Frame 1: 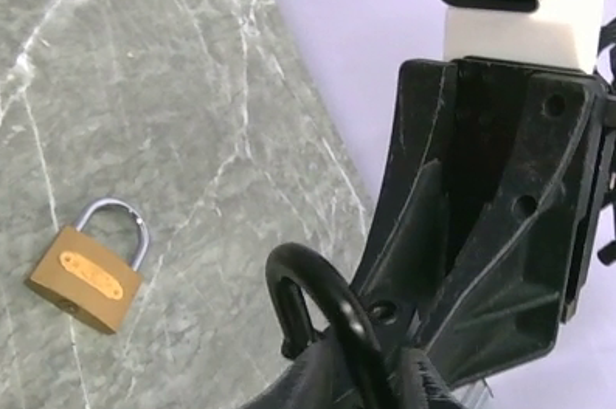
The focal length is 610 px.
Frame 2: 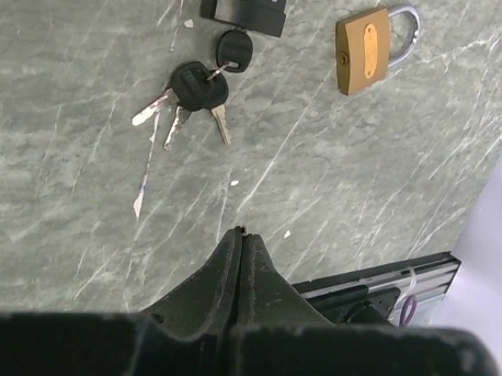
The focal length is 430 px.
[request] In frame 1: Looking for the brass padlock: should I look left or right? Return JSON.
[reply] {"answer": "left"}
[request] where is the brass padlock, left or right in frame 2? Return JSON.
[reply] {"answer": "right"}
